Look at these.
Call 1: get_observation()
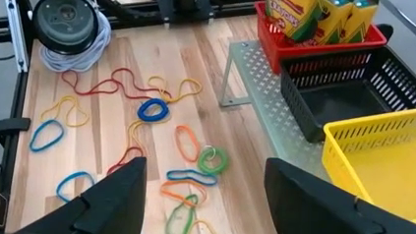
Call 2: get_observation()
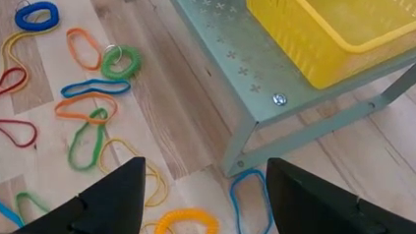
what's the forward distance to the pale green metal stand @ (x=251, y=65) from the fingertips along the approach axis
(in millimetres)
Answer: 126 mm
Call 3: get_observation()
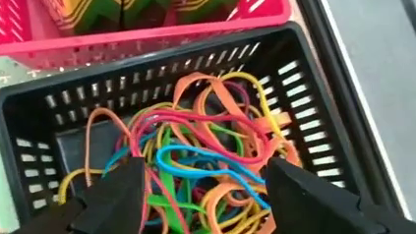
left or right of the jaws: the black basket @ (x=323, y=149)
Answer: Right
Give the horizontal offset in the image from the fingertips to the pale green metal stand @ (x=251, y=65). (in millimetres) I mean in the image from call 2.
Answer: 41 mm to the right
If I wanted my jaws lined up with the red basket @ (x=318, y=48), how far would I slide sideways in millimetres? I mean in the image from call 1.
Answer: 168 mm to the right
